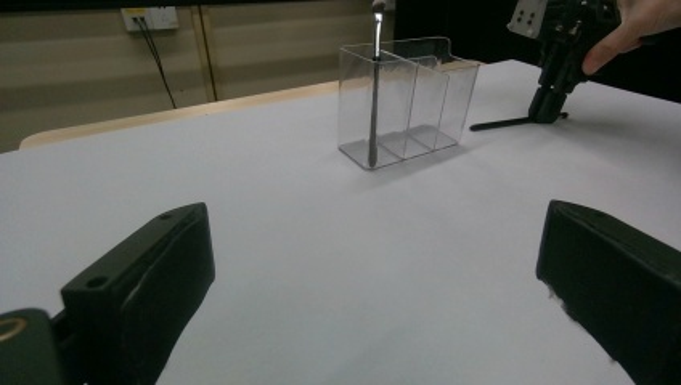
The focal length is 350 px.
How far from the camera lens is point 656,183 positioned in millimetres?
328

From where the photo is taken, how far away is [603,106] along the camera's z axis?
490 millimetres

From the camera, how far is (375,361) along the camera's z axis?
177 millimetres

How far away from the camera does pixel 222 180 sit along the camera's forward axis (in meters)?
0.31

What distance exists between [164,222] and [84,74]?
1.42 metres

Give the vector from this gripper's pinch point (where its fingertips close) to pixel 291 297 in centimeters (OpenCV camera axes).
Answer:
(-3.9, 5.5, 9.5)

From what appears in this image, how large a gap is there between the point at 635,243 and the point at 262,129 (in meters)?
0.37

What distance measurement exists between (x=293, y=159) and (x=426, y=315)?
202 mm

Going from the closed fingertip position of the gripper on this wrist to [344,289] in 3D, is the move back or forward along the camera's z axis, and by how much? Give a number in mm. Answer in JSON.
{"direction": "forward", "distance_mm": 101}

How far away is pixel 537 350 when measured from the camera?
18.5 cm

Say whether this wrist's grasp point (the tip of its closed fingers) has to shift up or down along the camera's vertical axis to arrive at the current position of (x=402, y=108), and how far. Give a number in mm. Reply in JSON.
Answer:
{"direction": "up", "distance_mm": 82}

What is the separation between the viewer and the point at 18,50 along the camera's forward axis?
41.24 inches

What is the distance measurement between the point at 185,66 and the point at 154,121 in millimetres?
1037

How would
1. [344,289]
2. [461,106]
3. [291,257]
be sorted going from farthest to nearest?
[461,106] > [291,257] > [344,289]

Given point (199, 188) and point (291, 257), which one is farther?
point (199, 188)

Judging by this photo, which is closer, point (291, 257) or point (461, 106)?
point (291, 257)

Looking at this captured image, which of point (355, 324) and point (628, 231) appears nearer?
point (628, 231)

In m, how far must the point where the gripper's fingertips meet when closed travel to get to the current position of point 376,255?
0.13

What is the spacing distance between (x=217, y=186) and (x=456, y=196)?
8.15 inches

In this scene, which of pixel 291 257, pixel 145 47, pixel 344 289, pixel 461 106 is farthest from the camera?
pixel 145 47

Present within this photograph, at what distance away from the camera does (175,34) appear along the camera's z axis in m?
1.28

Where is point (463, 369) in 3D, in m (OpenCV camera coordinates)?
(0.062, 0.090, 0.175)

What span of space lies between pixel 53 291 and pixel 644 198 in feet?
1.50

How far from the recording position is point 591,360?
0.595 feet

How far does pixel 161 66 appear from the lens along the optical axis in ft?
4.22

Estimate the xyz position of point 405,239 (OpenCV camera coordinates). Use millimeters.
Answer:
(47, 34, 254)

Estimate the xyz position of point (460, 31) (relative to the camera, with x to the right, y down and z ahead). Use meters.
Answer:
(0.469, -0.638, 1.369)
